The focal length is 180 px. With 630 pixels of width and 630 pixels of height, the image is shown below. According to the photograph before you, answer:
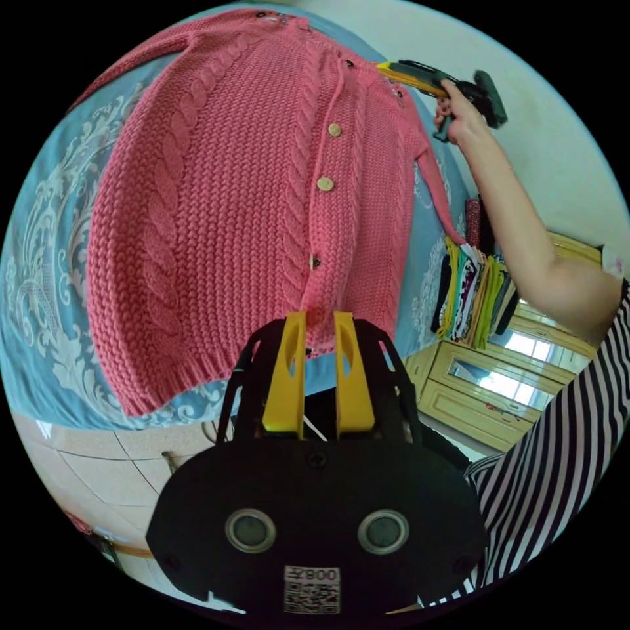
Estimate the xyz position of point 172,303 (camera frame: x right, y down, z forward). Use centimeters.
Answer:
(-12.0, -1.4, 12.5)

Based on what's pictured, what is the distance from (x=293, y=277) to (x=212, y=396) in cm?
15.8

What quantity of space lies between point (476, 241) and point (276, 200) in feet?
3.490

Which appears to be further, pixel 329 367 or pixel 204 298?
pixel 329 367

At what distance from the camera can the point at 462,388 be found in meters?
1.346

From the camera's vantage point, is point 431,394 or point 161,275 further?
point 431,394

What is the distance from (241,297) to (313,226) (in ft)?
0.344

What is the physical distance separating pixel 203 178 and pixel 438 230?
2.017 feet

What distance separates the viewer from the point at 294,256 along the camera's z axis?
7.28 inches

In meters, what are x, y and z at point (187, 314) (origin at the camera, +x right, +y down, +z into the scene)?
(-0.114, -0.005, 0.137)

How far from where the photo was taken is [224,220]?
0.135m

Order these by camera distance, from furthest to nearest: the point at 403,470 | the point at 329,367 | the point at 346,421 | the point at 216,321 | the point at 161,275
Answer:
1. the point at 329,367
2. the point at 216,321
3. the point at 161,275
4. the point at 346,421
5. the point at 403,470

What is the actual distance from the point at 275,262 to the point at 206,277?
0.069 metres

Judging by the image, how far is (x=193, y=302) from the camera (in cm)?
13.8

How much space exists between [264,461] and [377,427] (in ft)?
0.139

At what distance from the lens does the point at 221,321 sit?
6.28 inches

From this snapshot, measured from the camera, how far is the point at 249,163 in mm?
131

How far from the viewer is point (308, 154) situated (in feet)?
0.519

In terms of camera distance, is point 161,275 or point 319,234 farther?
point 319,234

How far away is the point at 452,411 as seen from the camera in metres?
1.413

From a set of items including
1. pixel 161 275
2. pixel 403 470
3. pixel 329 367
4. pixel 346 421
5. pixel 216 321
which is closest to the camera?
pixel 403 470

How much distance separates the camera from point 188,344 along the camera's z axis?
14.3cm

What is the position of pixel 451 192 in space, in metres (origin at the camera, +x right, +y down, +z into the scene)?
(0.531, -0.512, 0.514)
